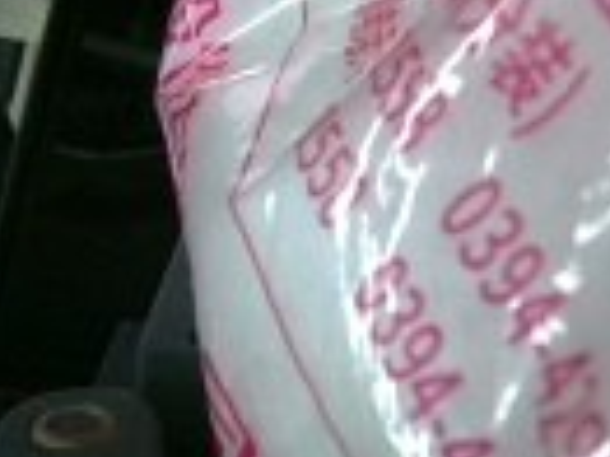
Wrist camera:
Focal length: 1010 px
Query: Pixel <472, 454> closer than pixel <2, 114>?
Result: yes
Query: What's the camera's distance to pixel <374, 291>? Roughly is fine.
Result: 3 inches
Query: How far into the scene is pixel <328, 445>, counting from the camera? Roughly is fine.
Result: 3 inches
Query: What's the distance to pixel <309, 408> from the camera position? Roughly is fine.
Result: 3 inches
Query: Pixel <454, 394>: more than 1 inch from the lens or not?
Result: yes
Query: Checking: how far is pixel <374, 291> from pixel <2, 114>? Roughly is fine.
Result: 77 inches
